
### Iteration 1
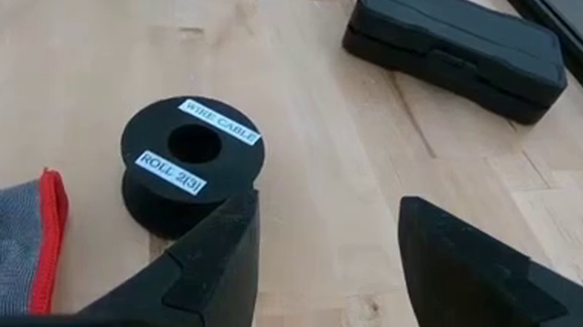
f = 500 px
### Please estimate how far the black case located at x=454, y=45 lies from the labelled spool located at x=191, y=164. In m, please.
0.211

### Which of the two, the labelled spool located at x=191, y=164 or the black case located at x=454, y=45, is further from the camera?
black case


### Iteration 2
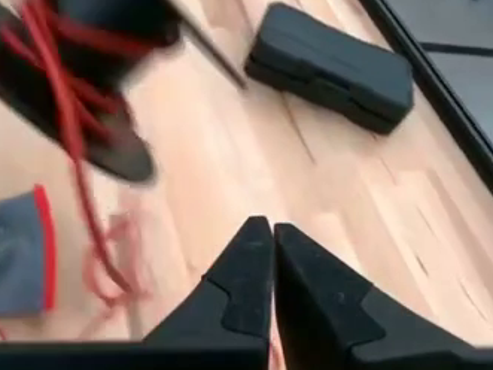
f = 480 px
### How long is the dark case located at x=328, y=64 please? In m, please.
0.155

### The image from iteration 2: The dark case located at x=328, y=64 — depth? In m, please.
0.436

